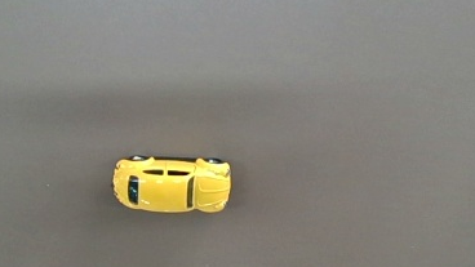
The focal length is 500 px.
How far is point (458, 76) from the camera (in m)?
0.451
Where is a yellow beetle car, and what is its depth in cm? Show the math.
Location: (149, 183)
Opposite edges: (112, 182), (230, 186)
Apparent span = √((230 − 112)² + (186 − 182)²) = 118 px
Real span ≈ 10.2 cm
Distance from the camera = focal length × real span ÷ apparent span = 500 × 10.2 ÷ 118 = 43.2 cm
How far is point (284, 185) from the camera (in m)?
0.470
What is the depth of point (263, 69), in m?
0.441
